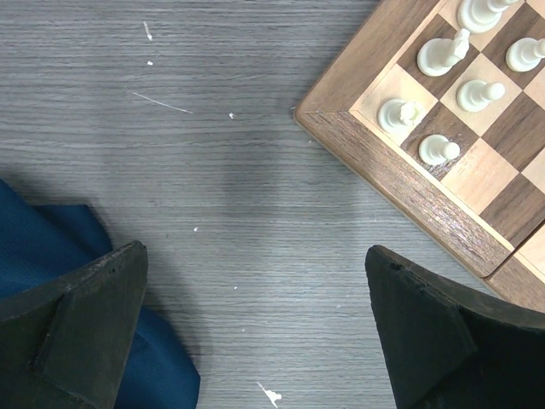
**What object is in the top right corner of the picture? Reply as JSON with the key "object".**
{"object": "chessboard"}

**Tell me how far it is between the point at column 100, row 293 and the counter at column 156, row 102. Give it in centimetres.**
14.3 cm.

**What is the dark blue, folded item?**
A piece of cloth

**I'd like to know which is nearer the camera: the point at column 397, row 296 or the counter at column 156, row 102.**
The point at column 397, row 296.

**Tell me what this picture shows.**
A gripper's two dark fingers are above a grey wood-grain surface, with a wooden chessboard holding white pieces at the top right and a dark blue cloth at the lower left.

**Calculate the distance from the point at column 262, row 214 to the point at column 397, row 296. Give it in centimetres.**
12.4 cm.

